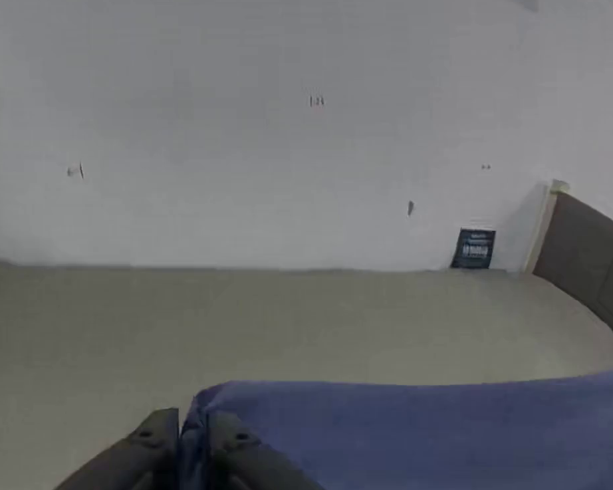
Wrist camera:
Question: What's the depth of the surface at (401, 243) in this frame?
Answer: 120.6 cm

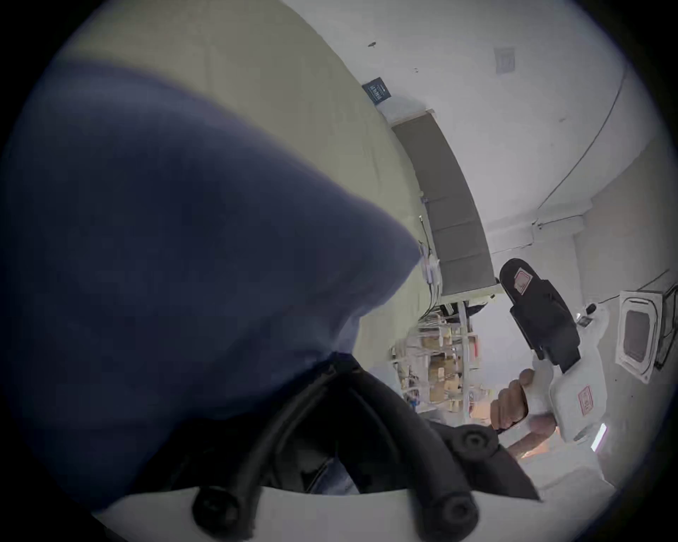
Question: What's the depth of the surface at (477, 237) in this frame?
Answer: 83.0 cm

